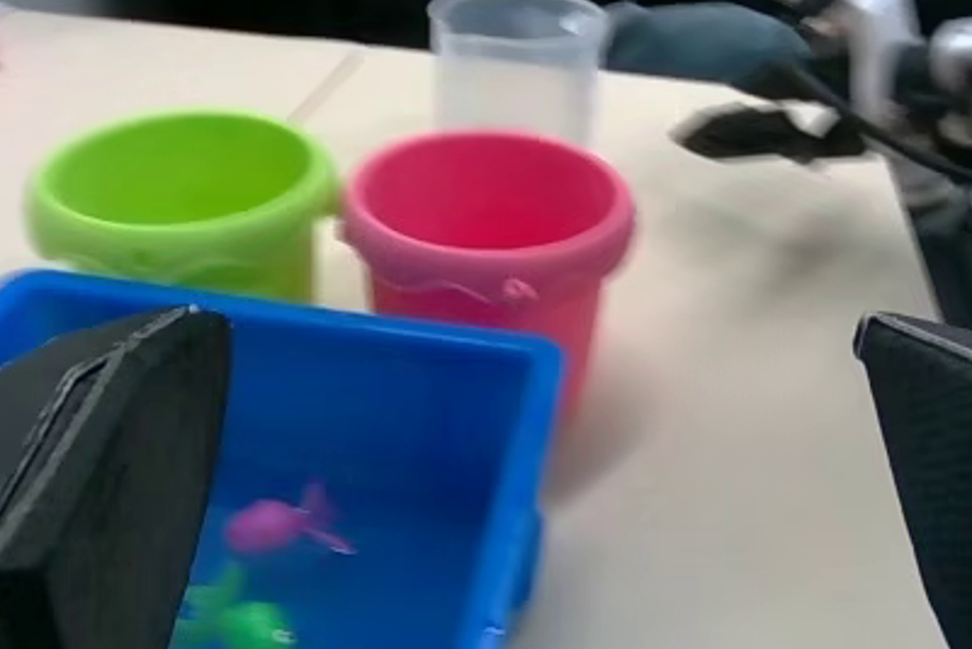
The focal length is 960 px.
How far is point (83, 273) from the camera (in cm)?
34.4
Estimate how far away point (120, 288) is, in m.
0.34
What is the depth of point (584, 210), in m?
0.41
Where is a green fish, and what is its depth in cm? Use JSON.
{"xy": [253, 630], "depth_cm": 28.7}
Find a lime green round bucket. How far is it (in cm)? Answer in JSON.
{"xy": [210, 229], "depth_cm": 34.8}
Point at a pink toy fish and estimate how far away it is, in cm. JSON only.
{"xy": [268, 526], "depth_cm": 32.9}
